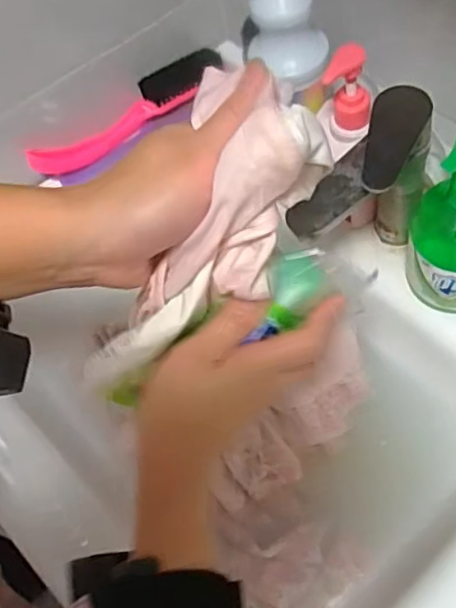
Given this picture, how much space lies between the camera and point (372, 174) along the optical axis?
42.1 centimetres

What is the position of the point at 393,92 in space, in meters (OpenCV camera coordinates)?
(0.123, -0.154, 0.453)

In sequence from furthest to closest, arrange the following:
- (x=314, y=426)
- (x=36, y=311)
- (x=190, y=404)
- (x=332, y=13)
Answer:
(x=36, y=311) → (x=332, y=13) → (x=314, y=426) → (x=190, y=404)

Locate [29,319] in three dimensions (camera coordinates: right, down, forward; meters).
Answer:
(-0.189, 0.018, 0.633)

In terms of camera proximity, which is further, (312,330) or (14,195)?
(312,330)

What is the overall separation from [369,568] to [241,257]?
299 mm

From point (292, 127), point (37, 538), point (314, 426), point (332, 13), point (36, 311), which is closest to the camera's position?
point (292, 127)

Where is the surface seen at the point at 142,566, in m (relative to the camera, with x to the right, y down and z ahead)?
(-0.038, 0.120, 0.279)

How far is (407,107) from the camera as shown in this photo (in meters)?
0.44

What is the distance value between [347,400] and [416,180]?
0.606ft

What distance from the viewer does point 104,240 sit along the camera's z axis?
11.10 inches

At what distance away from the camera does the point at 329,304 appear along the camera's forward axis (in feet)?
1.14

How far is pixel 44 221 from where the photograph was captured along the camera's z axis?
28.3 centimetres

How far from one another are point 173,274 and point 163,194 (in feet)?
0.16

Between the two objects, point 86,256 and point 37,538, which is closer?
point 86,256

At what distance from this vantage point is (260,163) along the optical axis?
0.898 ft

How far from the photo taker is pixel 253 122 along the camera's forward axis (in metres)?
0.27

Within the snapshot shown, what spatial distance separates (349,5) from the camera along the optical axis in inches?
21.95

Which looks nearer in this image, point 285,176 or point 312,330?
point 285,176

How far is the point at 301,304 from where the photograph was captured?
0.33 meters

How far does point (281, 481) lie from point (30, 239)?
31.9cm

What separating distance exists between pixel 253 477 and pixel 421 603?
16.7cm

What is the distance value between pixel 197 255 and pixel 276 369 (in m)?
0.08
